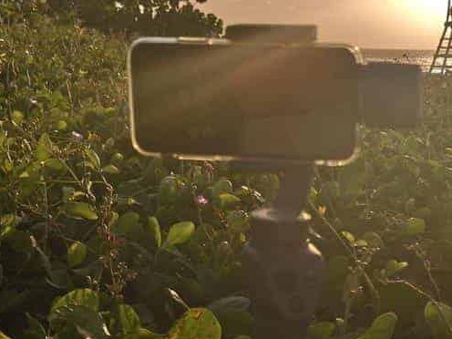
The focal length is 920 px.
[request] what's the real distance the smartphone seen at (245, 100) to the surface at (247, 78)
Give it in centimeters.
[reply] Best guess: 1.4 cm.
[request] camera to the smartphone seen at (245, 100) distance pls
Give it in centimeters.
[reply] 60.8 cm or so.
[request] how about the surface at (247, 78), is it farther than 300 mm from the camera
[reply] Yes.
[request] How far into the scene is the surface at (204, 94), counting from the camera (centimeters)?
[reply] The surface at (204, 94) sits about 61.6 cm away.
